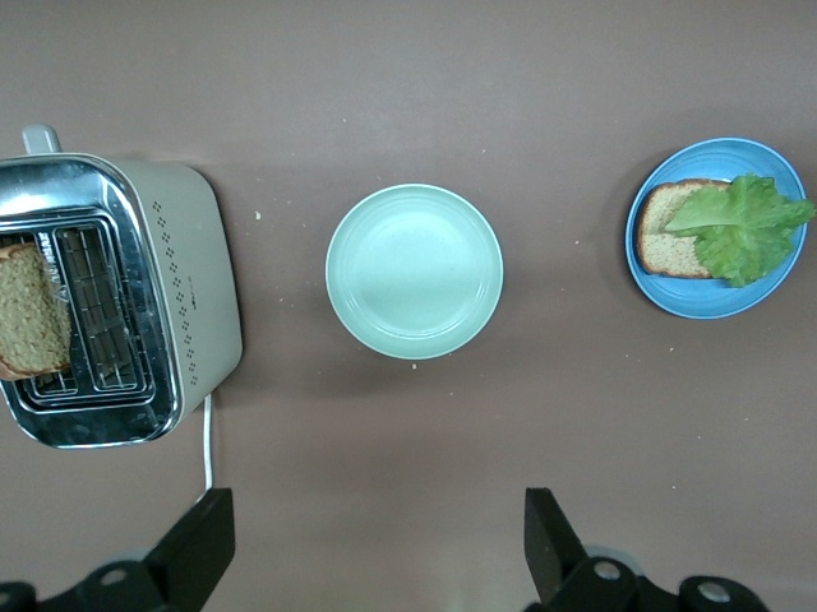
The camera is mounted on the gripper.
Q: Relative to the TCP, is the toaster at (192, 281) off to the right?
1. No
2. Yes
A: 1
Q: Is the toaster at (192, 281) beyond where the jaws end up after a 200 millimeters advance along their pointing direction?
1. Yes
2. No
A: 1
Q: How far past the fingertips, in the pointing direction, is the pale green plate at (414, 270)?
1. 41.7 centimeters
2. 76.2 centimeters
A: 1
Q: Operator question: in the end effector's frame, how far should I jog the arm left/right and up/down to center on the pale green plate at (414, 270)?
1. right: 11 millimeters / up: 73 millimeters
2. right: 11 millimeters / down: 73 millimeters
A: 1
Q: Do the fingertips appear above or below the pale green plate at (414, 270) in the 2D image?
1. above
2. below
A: 2
